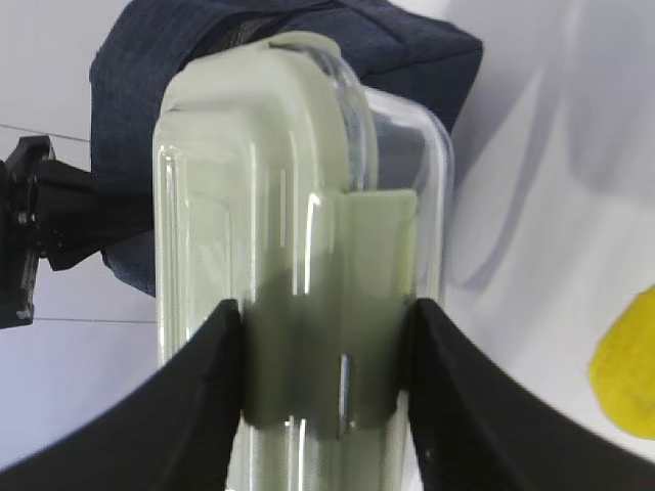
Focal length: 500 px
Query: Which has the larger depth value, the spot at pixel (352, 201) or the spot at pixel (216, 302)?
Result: The spot at pixel (216, 302)
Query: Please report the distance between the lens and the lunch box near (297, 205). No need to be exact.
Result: 0.10 m
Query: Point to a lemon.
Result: (629, 378)
